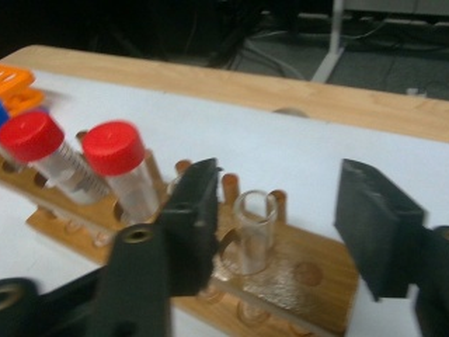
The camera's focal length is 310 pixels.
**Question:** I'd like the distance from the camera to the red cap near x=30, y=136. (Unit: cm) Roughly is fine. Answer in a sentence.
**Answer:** The red cap near x=30, y=136 has a depth from the camera of 12 cm.

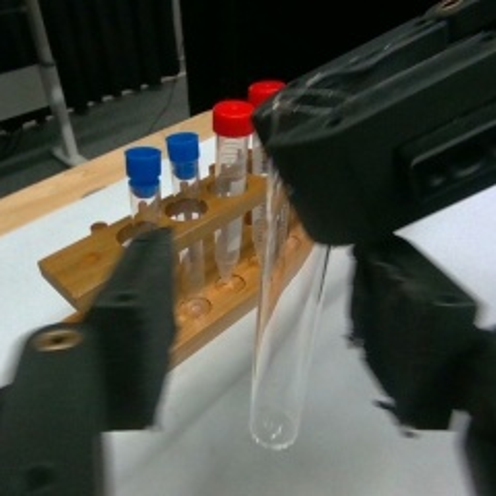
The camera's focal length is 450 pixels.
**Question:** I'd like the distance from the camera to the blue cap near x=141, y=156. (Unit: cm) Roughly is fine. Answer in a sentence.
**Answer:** The blue cap near x=141, y=156 has a depth from the camera of 20 cm.

